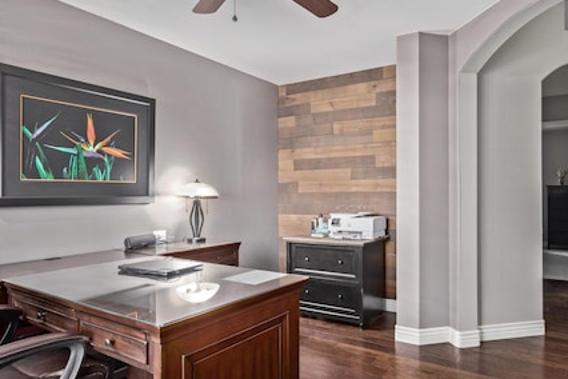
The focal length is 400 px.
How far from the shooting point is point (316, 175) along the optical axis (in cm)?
472

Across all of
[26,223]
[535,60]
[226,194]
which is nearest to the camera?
[26,223]

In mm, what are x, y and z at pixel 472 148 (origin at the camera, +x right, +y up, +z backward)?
(1578, 340, -3256)

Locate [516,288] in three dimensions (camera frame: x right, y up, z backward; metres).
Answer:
(2.03, -0.86, -3.37)

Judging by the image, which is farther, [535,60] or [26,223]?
[535,60]

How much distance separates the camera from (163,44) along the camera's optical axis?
3.62 m

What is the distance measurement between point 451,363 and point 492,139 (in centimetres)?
188

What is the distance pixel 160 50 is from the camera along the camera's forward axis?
360cm

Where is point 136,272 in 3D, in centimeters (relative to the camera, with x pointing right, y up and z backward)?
(-75, -43, -215)

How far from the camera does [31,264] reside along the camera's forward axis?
2617 mm

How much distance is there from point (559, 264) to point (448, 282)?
3.59 meters

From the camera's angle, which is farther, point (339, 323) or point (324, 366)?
point (339, 323)

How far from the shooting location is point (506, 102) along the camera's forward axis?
11.1 feet

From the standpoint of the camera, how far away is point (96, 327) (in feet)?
5.38

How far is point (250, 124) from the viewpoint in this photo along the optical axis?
4.62 m

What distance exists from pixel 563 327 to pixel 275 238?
3.12m

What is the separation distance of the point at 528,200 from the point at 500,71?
1.16 m

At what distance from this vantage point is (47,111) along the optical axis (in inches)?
112

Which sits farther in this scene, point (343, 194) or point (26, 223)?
point (343, 194)

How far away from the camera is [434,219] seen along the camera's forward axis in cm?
334

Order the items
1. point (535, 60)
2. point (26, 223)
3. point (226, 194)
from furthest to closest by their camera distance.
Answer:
point (226, 194)
point (535, 60)
point (26, 223)

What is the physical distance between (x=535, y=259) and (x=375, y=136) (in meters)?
1.92

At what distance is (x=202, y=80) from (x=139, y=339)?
302cm
